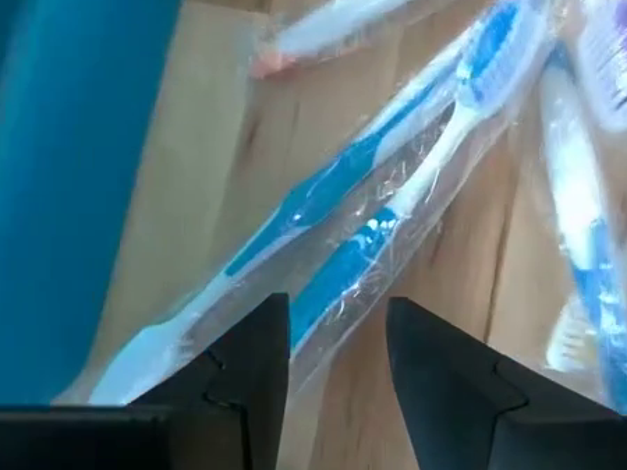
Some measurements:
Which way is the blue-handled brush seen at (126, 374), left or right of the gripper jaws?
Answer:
left
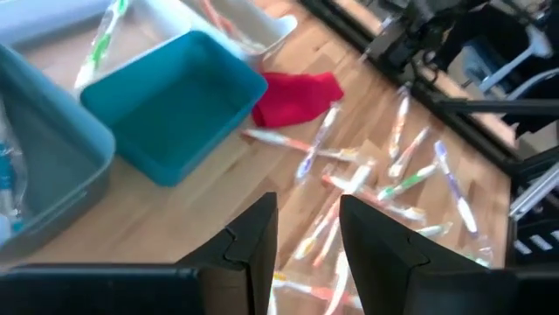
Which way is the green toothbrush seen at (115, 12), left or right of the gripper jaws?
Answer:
left
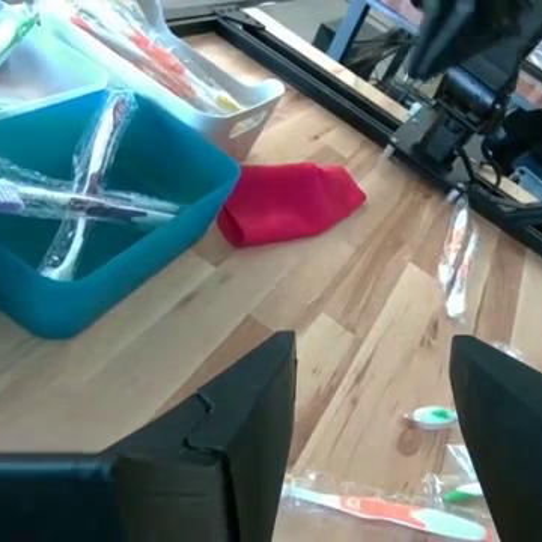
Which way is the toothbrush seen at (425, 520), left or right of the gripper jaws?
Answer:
right
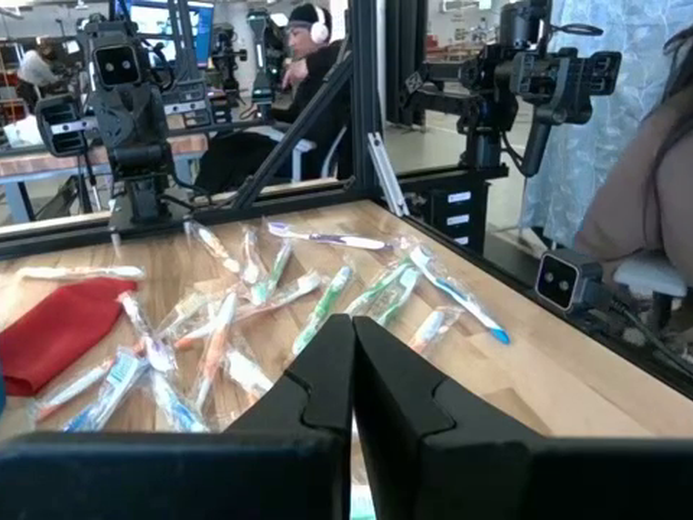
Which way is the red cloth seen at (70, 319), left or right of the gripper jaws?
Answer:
left
